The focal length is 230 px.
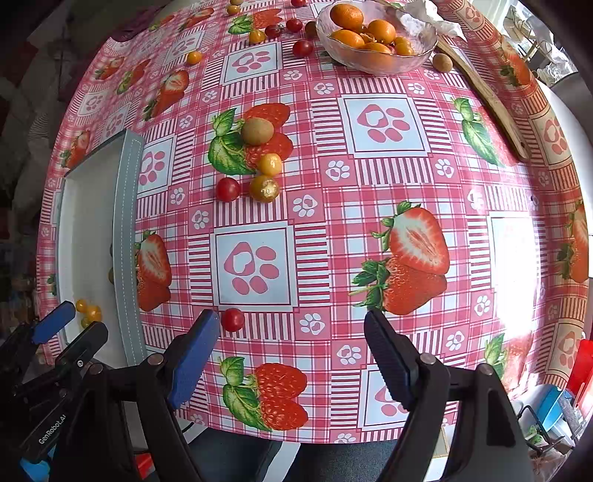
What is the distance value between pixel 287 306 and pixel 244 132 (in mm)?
152

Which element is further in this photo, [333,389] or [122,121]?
[122,121]

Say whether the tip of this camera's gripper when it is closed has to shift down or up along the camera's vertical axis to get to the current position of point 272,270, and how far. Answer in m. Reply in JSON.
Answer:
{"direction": "up", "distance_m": 0.022}

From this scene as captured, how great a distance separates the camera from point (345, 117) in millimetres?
176

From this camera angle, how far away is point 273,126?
17.6 centimetres

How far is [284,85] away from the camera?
0.620ft

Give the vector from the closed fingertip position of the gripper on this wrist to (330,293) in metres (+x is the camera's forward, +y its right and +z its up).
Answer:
(0.045, 0.029, 0.005)

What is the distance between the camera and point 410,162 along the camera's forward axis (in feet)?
0.536

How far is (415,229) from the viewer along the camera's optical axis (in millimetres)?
161

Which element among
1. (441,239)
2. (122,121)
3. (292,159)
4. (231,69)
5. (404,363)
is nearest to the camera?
(404,363)

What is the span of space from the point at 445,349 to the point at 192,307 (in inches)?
9.24

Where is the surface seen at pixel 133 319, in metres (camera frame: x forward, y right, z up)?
(0.200, -0.173, -0.072)

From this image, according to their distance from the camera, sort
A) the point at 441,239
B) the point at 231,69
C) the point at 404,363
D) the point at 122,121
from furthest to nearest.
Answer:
the point at 122,121 > the point at 231,69 > the point at 441,239 > the point at 404,363

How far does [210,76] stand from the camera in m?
0.210

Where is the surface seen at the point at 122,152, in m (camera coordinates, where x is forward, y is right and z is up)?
(0.187, -0.189, 0.113)

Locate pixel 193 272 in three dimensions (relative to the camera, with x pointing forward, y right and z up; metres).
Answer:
(0.200, -0.092, -0.018)

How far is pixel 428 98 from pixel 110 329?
0.465m

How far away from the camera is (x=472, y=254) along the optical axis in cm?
15.0

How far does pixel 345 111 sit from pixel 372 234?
116 mm

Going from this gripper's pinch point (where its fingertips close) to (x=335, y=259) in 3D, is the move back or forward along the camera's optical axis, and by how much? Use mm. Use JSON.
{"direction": "forward", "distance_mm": 45}

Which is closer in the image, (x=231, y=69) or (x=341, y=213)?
(x=341, y=213)

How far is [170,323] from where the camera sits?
0.205m

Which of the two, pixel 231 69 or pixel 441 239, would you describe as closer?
pixel 441 239

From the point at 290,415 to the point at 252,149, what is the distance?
25.0cm

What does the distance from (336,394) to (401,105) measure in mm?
272

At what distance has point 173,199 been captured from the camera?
208 mm

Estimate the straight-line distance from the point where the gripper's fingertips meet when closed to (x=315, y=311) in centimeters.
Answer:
5.1
